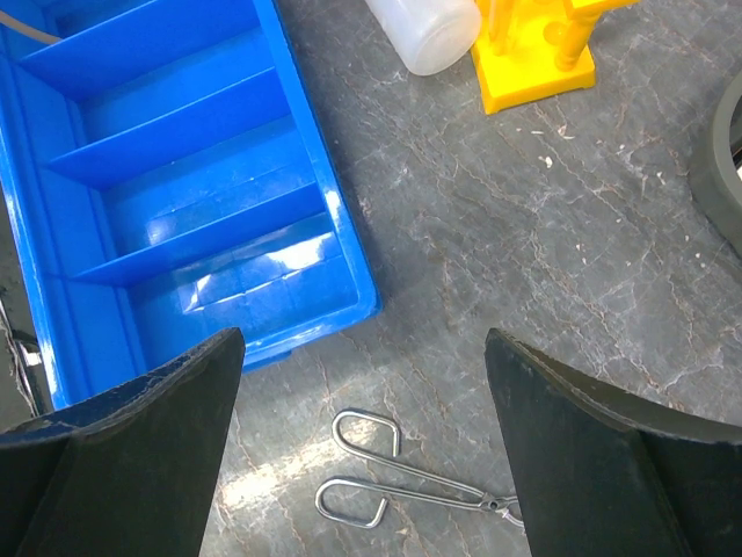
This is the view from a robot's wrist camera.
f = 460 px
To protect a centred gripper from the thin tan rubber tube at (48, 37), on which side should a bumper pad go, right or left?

left

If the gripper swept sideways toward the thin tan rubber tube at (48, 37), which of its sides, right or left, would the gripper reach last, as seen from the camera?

left

